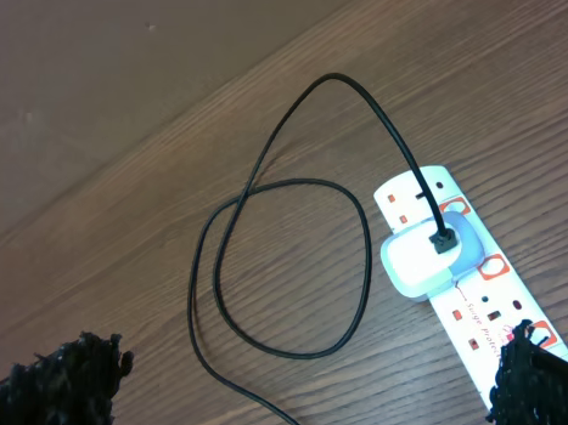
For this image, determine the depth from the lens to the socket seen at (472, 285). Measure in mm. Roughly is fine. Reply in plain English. Maybe 282 mm.
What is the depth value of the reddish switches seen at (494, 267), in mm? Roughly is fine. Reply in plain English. It's roughly 281 mm from the lens.
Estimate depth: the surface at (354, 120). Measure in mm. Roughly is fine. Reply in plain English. The camera is 414 mm from the surface at (354, 120).
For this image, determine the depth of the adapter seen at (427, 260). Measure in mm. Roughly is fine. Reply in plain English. Looks like 273 mm.
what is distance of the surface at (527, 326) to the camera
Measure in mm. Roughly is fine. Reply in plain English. It's about 260 mm away.
